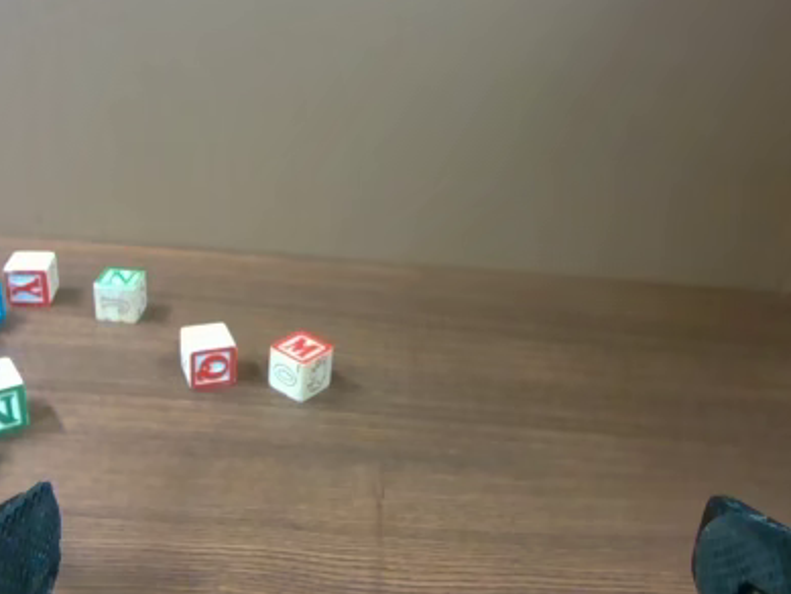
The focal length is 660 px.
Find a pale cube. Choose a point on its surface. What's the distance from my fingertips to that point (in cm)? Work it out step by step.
Where the fingertips would meet: pixel (376, 527), depth ≈ 9.5 cm
Pale cube: pixel (299, 365), depth ≈ 41.7 cm
Ahead = object depth - fingertip depth = 41.7 - 9.5 = 32.2 cm
Right of the fingertips ≈ -4.9 cm
Down from the fingertips ≈ 1.6 cm
Total distance = √(ahead² + right² + down²) = √(32.2² + (-4.9)² + 1.6²) = 32.6 cm
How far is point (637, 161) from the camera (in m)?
0.618
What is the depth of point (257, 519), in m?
0.334
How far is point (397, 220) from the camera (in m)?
0.628
